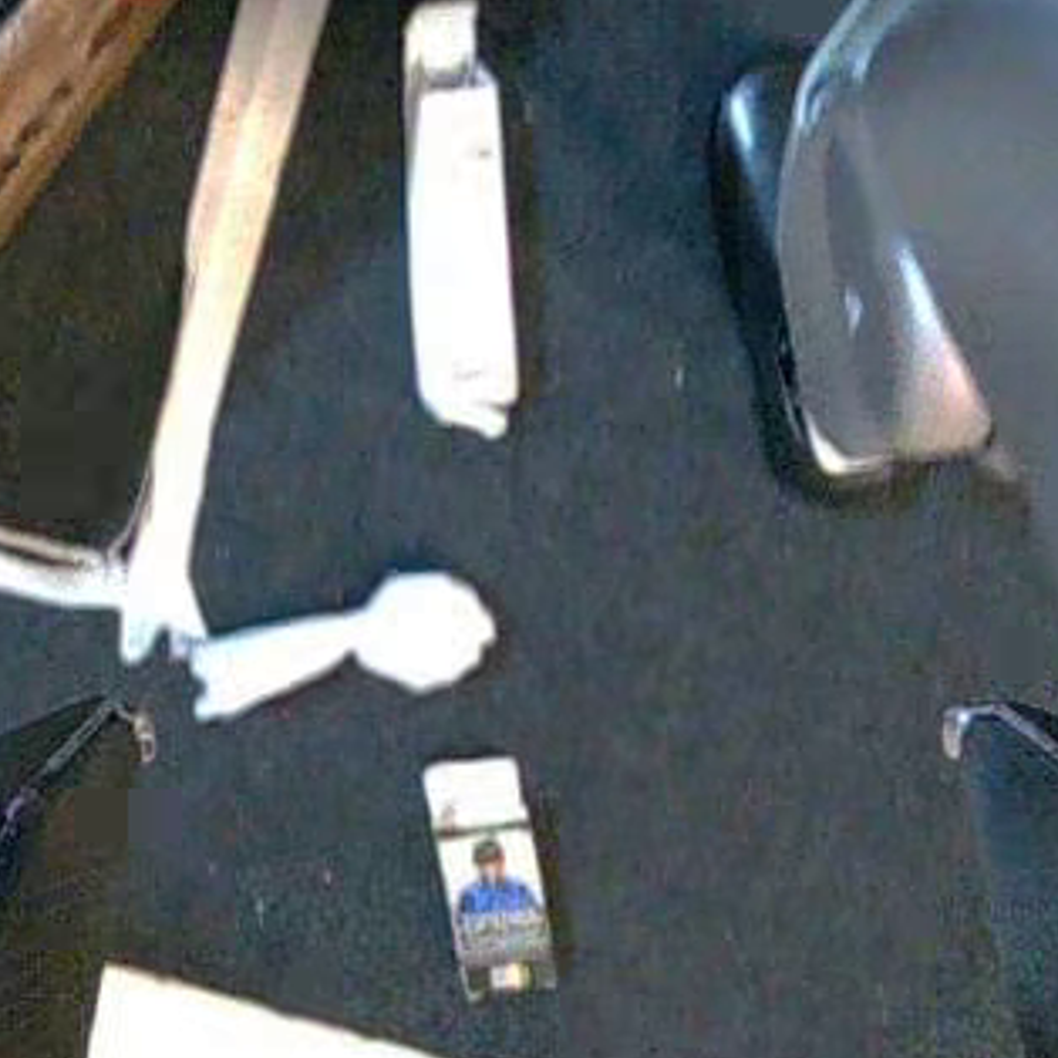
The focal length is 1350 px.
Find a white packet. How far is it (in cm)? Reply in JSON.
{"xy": [453, 213], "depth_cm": 55.8}
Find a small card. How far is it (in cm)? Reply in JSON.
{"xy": [486, 921], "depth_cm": 66.0}
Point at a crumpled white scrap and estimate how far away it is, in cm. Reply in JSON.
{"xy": [355, 648], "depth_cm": 62.2}
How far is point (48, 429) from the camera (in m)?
0.61
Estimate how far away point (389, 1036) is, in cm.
70.6
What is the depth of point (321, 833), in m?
0.67
